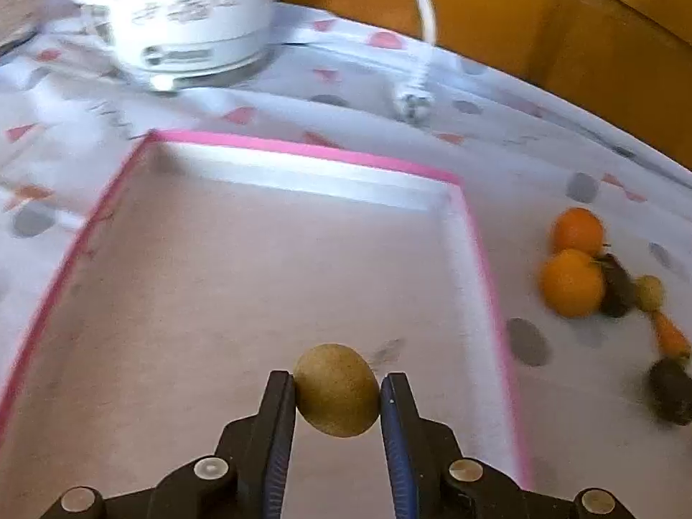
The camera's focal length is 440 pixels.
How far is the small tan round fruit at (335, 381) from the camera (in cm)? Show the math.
Actual span ≈ 2.7 cm
Endpoints: (331, 343), (343, 438)
Span in the image = √((343 - 331)² + (438 - 343)²) = 96 px
Distance = focal length · actual span / span in the image = 440 · 2.7 / 96 = 12.4 cm
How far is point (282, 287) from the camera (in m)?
0.209
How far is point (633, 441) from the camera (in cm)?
18.7
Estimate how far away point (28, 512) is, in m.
0.115
